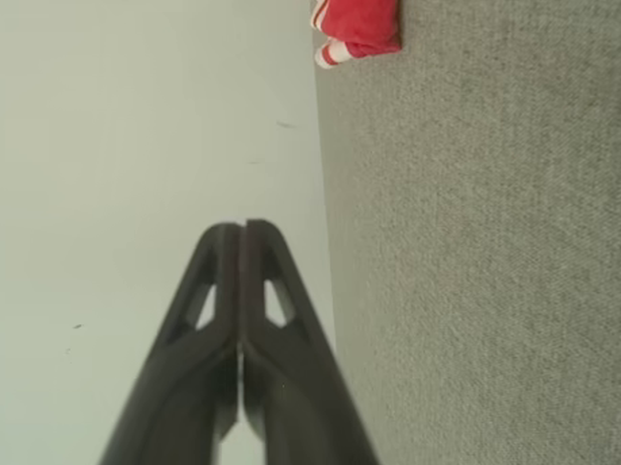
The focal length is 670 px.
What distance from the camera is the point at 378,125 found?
267mm

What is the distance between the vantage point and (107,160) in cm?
57.8

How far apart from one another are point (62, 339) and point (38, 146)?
0.211 m

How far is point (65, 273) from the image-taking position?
0.626m

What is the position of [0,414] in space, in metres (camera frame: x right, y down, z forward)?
(-0.325, 0.191, 0.696)

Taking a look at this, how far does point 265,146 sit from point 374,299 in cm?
31.7

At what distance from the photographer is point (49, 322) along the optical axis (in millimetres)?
651

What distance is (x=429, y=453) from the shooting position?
0.920 ft

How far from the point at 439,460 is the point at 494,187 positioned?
128 millimetres

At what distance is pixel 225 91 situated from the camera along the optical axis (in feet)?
1.870

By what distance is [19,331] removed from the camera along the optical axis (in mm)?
649

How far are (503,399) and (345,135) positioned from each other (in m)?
0.151

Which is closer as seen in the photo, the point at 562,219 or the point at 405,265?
the point at 562,219

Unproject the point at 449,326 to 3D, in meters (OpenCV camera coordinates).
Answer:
(0.047, 0.032, 0.237)

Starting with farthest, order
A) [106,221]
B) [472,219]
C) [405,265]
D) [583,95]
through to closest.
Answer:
1. [106,221]
2. [405,265]
3. [472,219]
4. [583,95]

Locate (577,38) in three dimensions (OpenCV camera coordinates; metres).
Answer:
(0.057, -0.041, 0.143)

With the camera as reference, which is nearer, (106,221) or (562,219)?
(562,219)

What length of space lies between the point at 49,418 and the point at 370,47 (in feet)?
2.057

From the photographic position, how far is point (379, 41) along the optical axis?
0.726 feet

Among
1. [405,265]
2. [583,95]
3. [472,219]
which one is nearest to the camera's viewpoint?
[583,95]

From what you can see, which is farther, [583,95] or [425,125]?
[425,125]

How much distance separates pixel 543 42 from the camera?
0.508 feet

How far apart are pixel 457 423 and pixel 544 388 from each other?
0.065m
